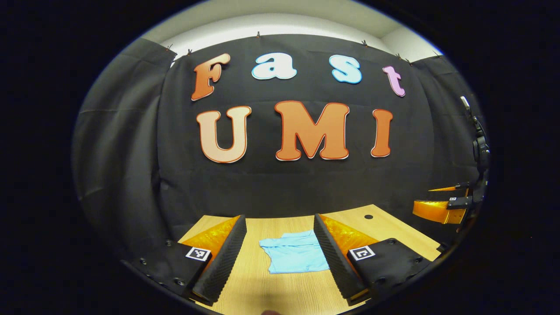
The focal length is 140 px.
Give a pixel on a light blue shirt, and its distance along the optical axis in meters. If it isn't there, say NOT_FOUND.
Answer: (294, 253), 0.438 m
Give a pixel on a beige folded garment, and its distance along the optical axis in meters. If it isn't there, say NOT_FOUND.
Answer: NOT_FOUND
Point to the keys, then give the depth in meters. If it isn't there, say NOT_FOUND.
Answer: NOT_FOUND
